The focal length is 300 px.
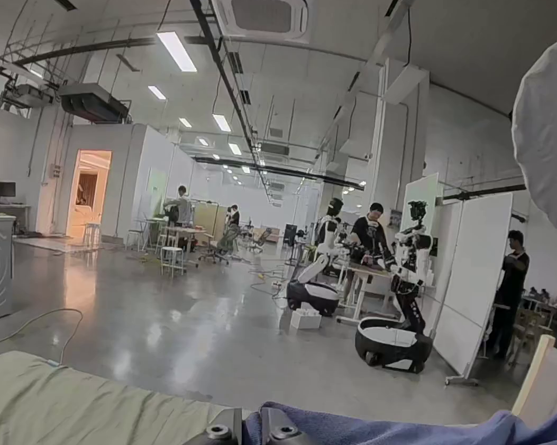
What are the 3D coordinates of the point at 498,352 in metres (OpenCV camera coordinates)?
(3.042, 1.574, 3.141)

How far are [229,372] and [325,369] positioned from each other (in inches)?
31.77

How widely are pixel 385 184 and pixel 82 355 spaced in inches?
219.72

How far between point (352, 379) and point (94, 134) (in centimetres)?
730.5

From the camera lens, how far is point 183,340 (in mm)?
2307

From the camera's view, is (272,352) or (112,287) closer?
(272,352)

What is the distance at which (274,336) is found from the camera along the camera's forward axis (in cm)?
279.7

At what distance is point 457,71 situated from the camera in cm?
507.5

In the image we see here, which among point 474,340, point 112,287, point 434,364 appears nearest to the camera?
point 474,340

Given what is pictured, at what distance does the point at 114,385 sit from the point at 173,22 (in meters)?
5.05

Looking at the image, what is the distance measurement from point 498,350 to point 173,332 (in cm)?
406.6

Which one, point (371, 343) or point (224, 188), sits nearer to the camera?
point (371, 343)

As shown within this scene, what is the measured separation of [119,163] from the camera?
20.562 feet

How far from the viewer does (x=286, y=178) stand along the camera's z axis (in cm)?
715.2

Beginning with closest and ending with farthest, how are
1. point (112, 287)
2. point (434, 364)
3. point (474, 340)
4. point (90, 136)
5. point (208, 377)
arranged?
point (208, 377)
point (474, 340)
point (434, 364)
point (112, 287)
point (90, 136)

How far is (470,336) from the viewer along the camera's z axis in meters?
2.35

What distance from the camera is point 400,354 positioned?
7.516ft

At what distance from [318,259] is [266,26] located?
292.9 centimetres

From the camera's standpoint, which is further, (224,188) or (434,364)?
(224,188)

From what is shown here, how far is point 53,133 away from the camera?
560.1cm

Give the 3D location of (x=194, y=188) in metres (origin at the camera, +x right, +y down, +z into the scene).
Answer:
(-1.982, -0.855, 7.031)

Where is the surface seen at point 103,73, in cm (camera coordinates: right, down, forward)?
(-389.2, -370.0, 580.0)

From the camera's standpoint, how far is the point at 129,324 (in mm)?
2342
